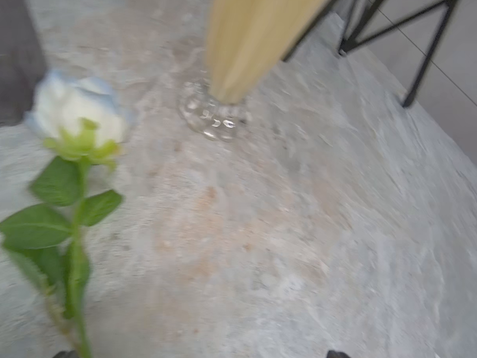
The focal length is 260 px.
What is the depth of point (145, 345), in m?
0.18
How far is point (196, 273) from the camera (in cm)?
21.4
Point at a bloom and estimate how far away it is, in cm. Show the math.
Location: (75, 116)
Endpoints: (63, 157), (94, 77)
Apparent span = sqrt((94 - 63)^2 + (157 - 77)^2) = 86 px
Real span ≈ 6.2 cm
Distance = focal length * real span / apparent span = 260 * 6.2 / 86 = 18.7 cm
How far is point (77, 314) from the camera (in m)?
0.17
